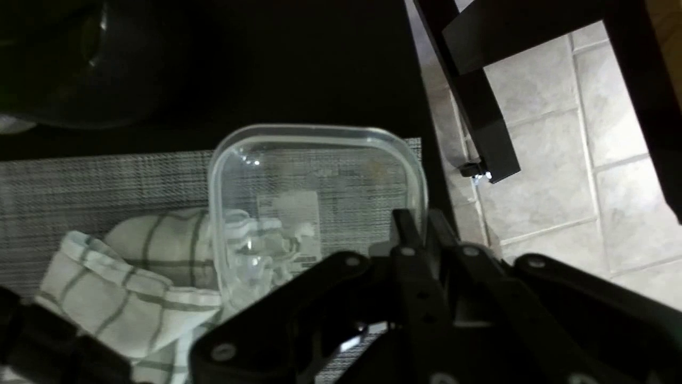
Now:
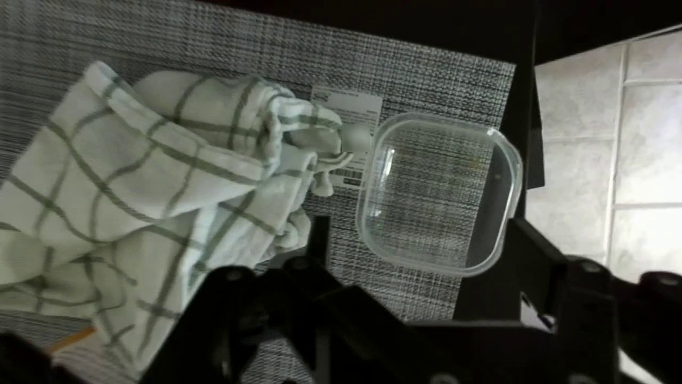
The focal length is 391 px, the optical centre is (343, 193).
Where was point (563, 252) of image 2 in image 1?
[558, 223]
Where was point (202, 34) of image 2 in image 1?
[153, 178]
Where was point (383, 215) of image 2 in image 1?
hidden
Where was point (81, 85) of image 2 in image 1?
[60, 254]
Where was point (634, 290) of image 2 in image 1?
on the gripper
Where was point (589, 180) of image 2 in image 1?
[564, 151]
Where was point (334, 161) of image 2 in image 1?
[288, 256]
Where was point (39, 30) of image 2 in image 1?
[16, 207]
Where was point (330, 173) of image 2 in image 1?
[288, 264]
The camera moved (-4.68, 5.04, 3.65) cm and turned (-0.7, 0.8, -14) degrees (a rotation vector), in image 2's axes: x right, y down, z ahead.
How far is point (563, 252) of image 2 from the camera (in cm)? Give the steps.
Match in image 1: (558, 223)
Lens distortion: small
Without the rotation = (558, 223) rotated by (0.7, -0.8, 14) degrees = (538, 268)
Disparity in x = 538 - 563 = -25 px
Pixels from centre = 538 - 343 = 195 px
Depth = (focal length * move right - pixels from centre * move ahead) / disparity = (391 * (-4.68) - 195 * 3.65) / (-25) = (-1829.88 - 711.75) / (-25) = -2541.63 / (-25) = 101.7 cm
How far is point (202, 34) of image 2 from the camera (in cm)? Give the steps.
Match in image 1: (153, 178)
Lens distortion: small
Without the rotation = (153, 178) rotated by (0.7, -0.8, 14) degrees = (156, 127)
Disparity in y = 127 - 34 = 93 px
Pixels from centre = 127 - 193 = -66 px
Depth = (focal length * move down - pixels from centre * move ahead) / disparity = (391 * 5.04 - (-66) * 3.65) / 93 = (1970.64 - (-240.9)) / 93 = 2211.54 / 93 = 23.8 cm
